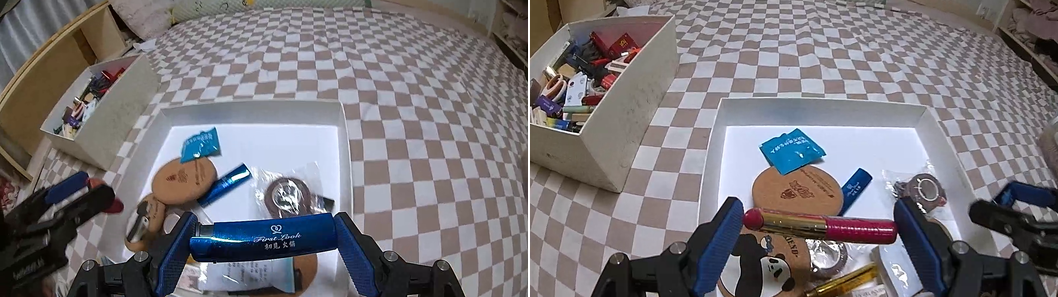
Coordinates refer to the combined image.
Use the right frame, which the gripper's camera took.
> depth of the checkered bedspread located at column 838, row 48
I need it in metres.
It's roughly 0.503m from the lens.
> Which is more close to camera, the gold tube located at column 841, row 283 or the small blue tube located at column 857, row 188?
Looks like the gold tube.
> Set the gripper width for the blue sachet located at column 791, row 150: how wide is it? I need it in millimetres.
Roughly 66mm.
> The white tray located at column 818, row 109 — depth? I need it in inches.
12.8in.
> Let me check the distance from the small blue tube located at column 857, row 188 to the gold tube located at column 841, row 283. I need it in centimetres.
They're about 11.7cm apart.
